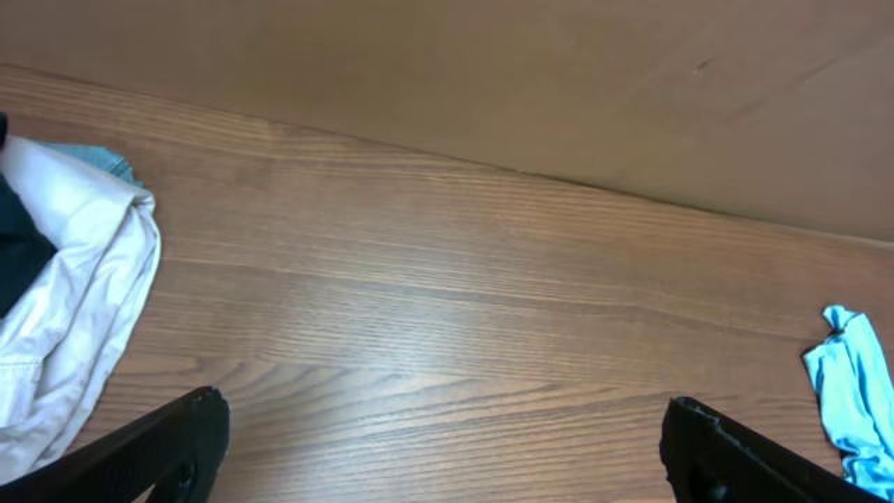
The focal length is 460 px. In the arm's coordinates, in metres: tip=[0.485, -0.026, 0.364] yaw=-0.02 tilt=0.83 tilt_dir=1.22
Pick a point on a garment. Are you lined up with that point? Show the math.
Garment: pixel (25, 249)
Where the gripper would land if lowered straight down: (313, 403)
Error right in the picture ≈ -0.208 m
Error up in the picture ≈ 0.099 m
Picture right, in the arm's axes = (cos(yaw), sin(yaw)) = (cos(-0.02), sin(-0.02)) = (1.000, -0.020)
Picture up, in the arm's axes = (-sin(yaw), cos(yaw)) = (0.020, 1.000)
Move = error right · picture right + error up · picture up = -0.208 · (1.000, -0.020) + 0.099 · (0.020, 1.000) = (-0.206, 0.103) m
Goal = tip + move = (0.485, -0.026) + (-0.206, 0.103) = (0.279, 0.077) m
Length of the move = √((-0.206)² + 0.103²) = 0.230 m
Lined up (within 0.02 m)? 0.230 ≥ 0.02, so no
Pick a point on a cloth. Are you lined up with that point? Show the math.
Cloth: pixel (66, 326)
Where the gripper would land if lowered straight down: (313, 403)
Error right in the picture ≈ -0.189 m
Error up in the picture ≈ 0.053 m
Picture right, in the arm's axes = (cos(yaw), sin(yaw)) = (cos(-0.02), sin(-0.02)) = (1.000, -0.020)
Picture up, in the arm's axes = (-sin(yaw), cos(yaw)) = (0.020, 1.000)
Move = error right · picture right + error up · picture up = -0.189 · (1.000, -0.020) + 0.053 · (0.020, 1.000) = (-0.188, 0.057) m
Goal = tip + move = (0.485, -0.026) + (-0.188, 0.057) = (0.297, 0.031) m
Length of the move = √((-0.188)² + 0.057²) = 0.196 m
Lined up (within 0.02 m)? 0.196 ≥ 0.02, so no
